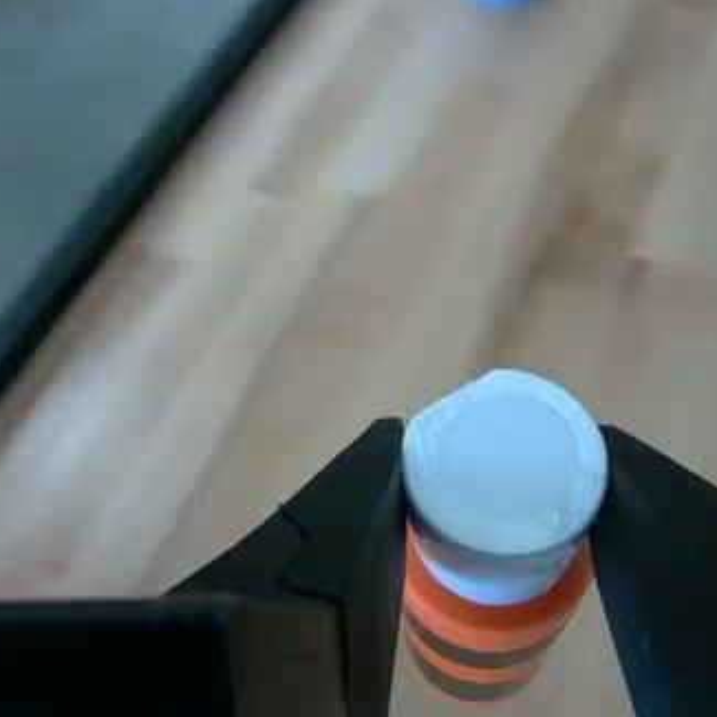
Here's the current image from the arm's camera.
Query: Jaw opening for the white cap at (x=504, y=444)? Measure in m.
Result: 0.026 meters
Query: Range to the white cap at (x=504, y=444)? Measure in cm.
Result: 9.3 centimeters
